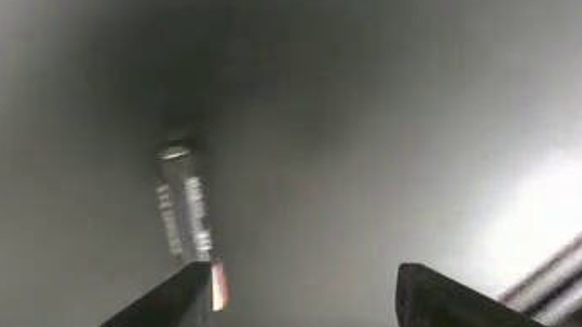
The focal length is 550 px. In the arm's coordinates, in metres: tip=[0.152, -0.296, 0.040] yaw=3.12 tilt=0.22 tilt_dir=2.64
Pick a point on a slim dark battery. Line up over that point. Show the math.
Slim dark battery: at (186, 219)
Spot straight below the gripper: (256, 182)
Error right in the image: about -0.021 m
Error up in the image: about -0.010 m
Image right, in the arm's axes = (cos(yaw), sin(yaw)) = (cos(3.12), sin(3.12)) = (-1.000, 0.022)
Image up, in the arm's axes = (-sin(yaw), cos(yaw)) = (-0.022, -1.000)
Move = error right * image right + error up * image up = -0.021 * (-1.000, 0.022) + (-0.010) * (-0.022, -1.000) = (0.021, 0.010) m
Goal = tip + move = (0.152, -0.296) + (0.021, 0.010) = (0.173, -0.286) m
Length of the move = sqrt(0.021^2 + 0.010^2) = 0.023 m
Already lined up (within 0.02 m)? 0.023 >= 0.02, so no
